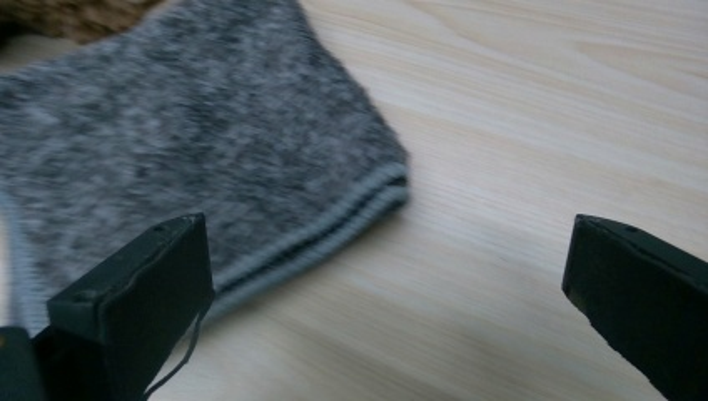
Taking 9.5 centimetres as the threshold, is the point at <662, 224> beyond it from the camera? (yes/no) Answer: yes
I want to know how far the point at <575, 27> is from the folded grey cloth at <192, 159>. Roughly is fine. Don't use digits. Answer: nineteen centimetres
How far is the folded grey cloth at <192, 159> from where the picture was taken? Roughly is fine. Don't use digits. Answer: thirteen centimetres
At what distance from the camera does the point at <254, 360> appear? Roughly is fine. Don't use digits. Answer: twelve centimetres
